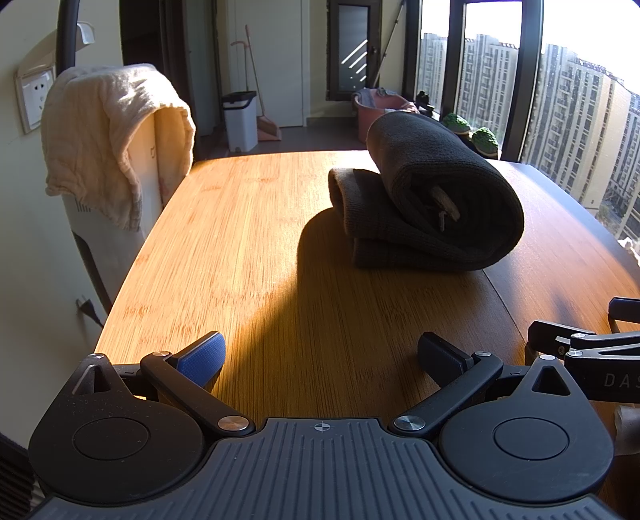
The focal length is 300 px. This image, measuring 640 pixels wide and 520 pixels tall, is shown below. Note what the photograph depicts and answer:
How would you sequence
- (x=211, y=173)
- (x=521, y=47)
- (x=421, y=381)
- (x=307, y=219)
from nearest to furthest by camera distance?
(x=421, y=381) < (x=307, y=219) < (x=211, y=173) < (x=521, y=47)

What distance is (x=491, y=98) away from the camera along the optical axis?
1306mm

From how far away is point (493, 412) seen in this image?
59mm

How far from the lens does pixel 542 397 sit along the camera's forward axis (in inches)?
2.32

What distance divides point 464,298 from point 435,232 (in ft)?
0.159

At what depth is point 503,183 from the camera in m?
0.160

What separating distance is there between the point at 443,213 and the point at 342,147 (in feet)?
6.329

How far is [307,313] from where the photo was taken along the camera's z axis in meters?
0.176

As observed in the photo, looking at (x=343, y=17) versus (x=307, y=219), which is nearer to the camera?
(x=307, y=219)

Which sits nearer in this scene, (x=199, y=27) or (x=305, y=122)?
(x=199, y=27)

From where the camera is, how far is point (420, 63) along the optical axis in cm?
200.3

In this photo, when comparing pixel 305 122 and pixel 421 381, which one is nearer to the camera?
pixel 421 381

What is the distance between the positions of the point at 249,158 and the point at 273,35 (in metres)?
2.226

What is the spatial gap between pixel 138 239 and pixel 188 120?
0.517 ft

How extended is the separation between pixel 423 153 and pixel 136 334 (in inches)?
8.28

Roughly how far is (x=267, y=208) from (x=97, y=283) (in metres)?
0.318

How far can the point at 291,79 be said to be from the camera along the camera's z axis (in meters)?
2.097

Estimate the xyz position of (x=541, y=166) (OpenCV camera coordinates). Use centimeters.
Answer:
(103.7, -46.6, 107.9)

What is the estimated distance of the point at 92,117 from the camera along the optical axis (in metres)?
0.208

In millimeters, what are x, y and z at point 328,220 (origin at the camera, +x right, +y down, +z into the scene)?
(6, -38, 252)

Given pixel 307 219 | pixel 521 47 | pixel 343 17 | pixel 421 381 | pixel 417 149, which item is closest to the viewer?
pixel 421 381

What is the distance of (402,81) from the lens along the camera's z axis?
2234mm

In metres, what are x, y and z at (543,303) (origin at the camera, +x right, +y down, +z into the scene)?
(0.164, 0.028, 0.177)
